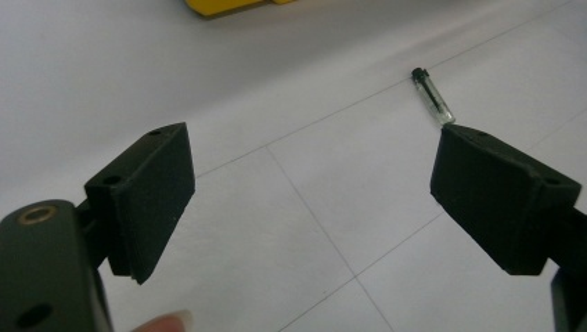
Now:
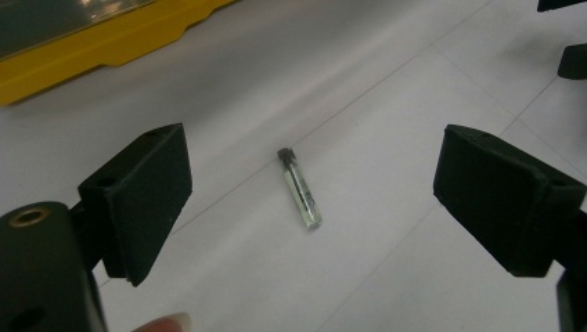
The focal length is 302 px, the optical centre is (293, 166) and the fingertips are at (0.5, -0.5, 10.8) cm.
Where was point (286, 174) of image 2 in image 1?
[419, 88]
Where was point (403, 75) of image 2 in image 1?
[514, 35]
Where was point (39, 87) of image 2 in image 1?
[231, 5]
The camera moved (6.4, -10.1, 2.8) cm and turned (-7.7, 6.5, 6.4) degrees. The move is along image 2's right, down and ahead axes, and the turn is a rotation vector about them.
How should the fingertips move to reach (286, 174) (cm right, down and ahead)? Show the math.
In image 1: (419, 88)
Lens distortion: small
Corrected for the turn = (419, 88) rotated by (7.7, -6.5, -6.4) degrees = (374, 35)
Disparity in y = 35 - 174 = -139 px
Pixels from centre = 35 - 166 = -131 px
Depth = (focal length * move down - pixels from centre * move ahead) / disparity = (302 * (-10.1) - (-131) * 2.8) / (-139) = (-3050.2 - (-366.8)) / (-139) = -2683.4 / (-139) = 19.3 cm
Right of the camera = (x - centre x) * depth / focal length = (286 - 293) * 19.3 / 302 = -0.4 cm
Down from the camera = (y - centre y) * depth / focal length = (174 - 166) * 19.3 / 302 = 0.5 cm
Offset = (right, down, depth) - fingertips = (-0.4, 0.5, 19.3) - (0.5, -0.5, 10.8) = (-0.9, 1.0, 8.5) cm
Between the fingers? no
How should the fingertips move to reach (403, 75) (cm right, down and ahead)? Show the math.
In image 1: (514, 35)
Lens distortion: small
Corrected for the turn = (514, 35) rotated by (7.7, -6.5, -6.4) degrees = (461, -27)
Disparity in y = -27 - 75 = -102 px
Pixels from centre = -27 - 166 = -193 px
Depth = (focal length * move down - pixels from centre * move ahead) / disparity = (302 * (-10.1) - (-193) * 2.8) / (-102) = (-3050.2 - (-540.4)) / (-102) = -2509.8 / (-102) = 24.6 cm
Right of the camera = (x - centre x) * depth / focal length = (403 - 293) * 24.6 / 302 = 9.0 cm
Down from the camera = (y - centre y) * depth / focal length = (75 - 166) * 24.6 / 302 = -7.4 cm
Offset = (right, down, depth) - fingertips = (9.0, -7.4, 24.6) - (0.5, -0.5, 10.8) = (8.5, -6.9, 13.8) cm
Between the fingers? no
